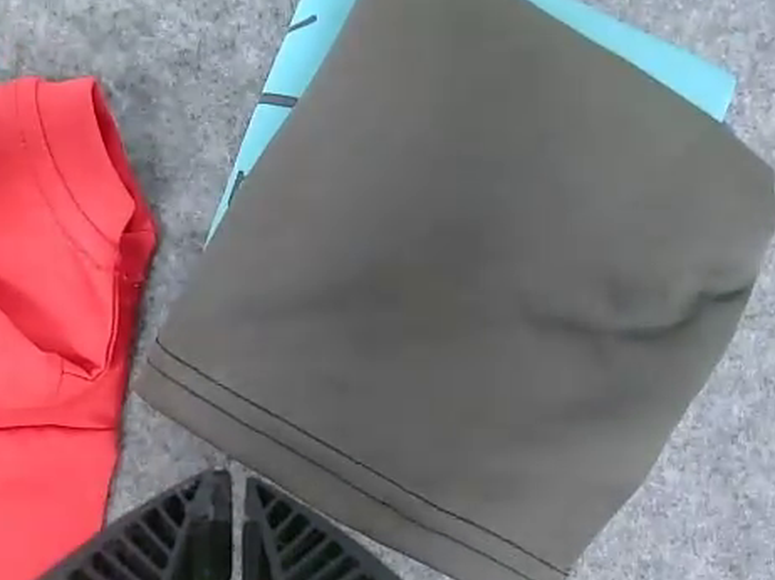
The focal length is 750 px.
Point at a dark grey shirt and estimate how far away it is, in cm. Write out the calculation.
Position in the image: (487, 270)
Opposite edges: (238, 156), (705, 381)
Size in the image = √((705 - 238)² + (381 - 156)²) = 518 px
True size ≈ 16.8 cm
Distance from the camera = focal length · true size / size in the image = 750 · 16.8 / 518 = 24.3 cm
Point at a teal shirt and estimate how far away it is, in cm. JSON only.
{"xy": [311, 69], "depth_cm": 24.6}
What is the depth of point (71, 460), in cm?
26.9
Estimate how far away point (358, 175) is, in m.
0.237
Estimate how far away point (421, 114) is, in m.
0.237
